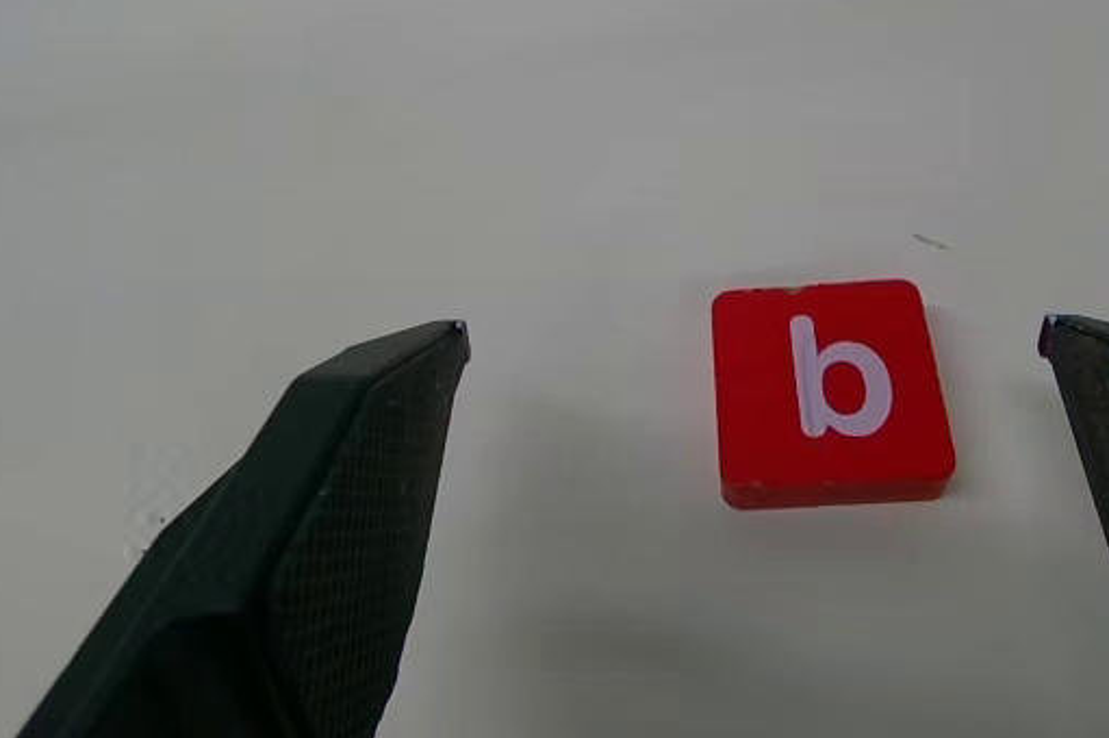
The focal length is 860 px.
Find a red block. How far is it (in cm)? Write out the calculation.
Location: (832, 400)
Edge pixels: (716, 402), (939, 387)
Size in pixels = sqrt((939 - 716)^2 + (402 - 387)^2) = 224 px
True size ≈ 3.1 cm
Depth = focal length * true size / size in pixels = 860 * 3.1 / 224 = 11.9 cm
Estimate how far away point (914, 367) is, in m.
0.121
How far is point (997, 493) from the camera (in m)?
0.121
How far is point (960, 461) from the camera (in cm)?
12.5
